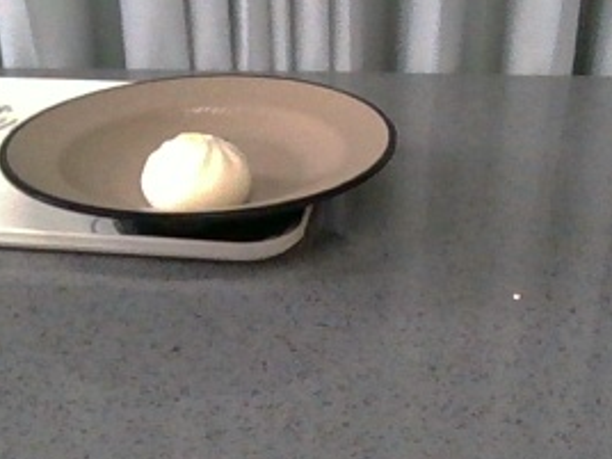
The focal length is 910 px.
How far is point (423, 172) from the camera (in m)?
0.607
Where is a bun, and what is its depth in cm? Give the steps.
Pixel: (197, 167)
Opposite edges: (142, 172), (250, 172)
Apparent size = 250 - 142 = 108 px
Real size ~ 5.6 cm
Distance = focal length * real size / apparent size = 910 * 5.6 / 108 = 47.2 cm
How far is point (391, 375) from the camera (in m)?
0.403
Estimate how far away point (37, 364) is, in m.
0.412
